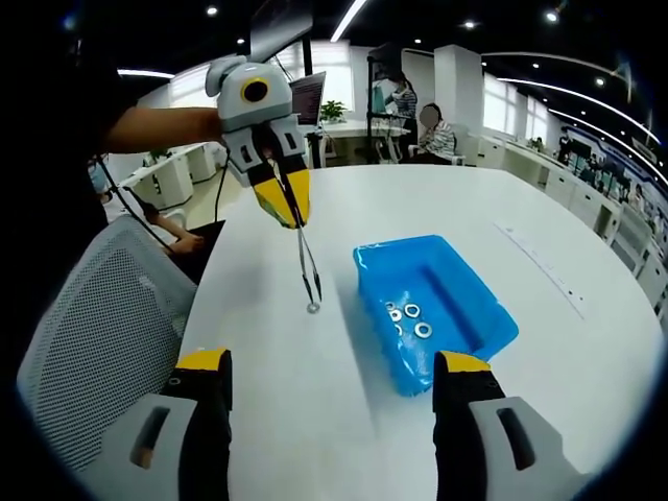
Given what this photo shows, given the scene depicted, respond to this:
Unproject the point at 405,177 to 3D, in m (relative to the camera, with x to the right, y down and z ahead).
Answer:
(0.210, -0.233, 0.619)

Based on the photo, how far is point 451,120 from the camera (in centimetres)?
306.4

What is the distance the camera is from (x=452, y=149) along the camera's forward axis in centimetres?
181.2

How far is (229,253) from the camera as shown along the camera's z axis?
13.61 inches

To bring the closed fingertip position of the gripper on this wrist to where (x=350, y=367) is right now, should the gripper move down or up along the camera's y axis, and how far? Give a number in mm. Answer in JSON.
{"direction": "down", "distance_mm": 46}

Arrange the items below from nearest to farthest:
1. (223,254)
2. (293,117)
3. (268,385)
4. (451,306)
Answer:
1. (268,385)
2. (293,117)
3. (451,306)
4. (223,254)

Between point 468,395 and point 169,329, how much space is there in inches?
12.62

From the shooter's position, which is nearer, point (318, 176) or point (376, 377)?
point (376, 377)

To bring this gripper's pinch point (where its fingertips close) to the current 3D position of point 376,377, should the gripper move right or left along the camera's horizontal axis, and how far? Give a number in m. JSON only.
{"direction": "right", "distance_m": 0.033}

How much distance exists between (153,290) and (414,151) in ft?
8.049

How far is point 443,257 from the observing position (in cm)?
25.9

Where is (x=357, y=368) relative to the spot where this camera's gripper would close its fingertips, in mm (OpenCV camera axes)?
(16, 47, 63)

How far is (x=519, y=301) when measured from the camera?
0.228m

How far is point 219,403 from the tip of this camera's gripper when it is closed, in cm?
8.0

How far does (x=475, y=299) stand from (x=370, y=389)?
146 mm

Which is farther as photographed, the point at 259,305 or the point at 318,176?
the point at 318,176

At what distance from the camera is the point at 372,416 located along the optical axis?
5.86 inches

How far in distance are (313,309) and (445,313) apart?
0.155 meters

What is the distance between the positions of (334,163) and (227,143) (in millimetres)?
3157

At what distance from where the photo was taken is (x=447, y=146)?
180.0 cm

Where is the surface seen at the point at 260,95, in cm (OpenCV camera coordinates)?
(-7.2, -15.1, 16.0)

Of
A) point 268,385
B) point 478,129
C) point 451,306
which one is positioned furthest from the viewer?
point 478,129

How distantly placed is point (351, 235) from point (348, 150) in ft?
8.938

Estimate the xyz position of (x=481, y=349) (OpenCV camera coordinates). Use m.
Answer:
(0.122, 0.079, 0.143)

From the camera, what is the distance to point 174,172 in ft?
7.930

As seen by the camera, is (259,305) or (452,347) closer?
(452,347)

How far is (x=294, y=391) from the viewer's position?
0.559 ft
